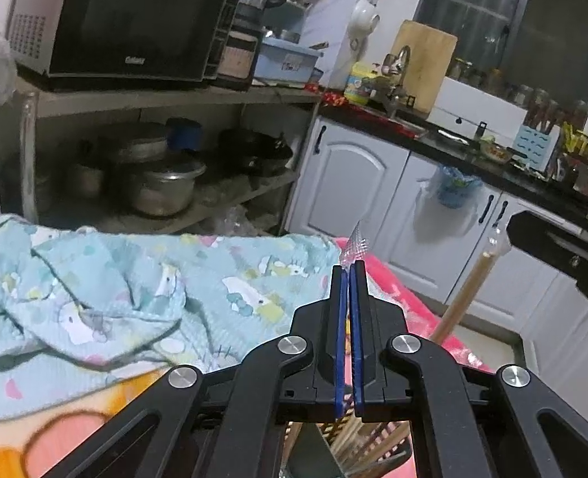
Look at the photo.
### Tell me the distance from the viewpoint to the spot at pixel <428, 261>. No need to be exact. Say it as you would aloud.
One thousand four hundred fifteen millimetres.

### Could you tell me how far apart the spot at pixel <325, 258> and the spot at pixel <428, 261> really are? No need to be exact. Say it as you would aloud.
Nine hundred thirty-two millimetres.

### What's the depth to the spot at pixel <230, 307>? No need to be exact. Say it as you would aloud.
Four hundred fifty-nine millimetres.

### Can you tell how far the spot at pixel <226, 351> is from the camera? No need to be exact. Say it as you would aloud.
Three hundred ninety-two millimetres.

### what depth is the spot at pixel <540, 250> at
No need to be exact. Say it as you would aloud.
One hundred twenty-seven millimetres.

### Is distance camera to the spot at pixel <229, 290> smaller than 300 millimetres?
No.

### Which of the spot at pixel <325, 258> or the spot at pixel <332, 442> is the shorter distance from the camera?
The spot at pixel <332, 442>.

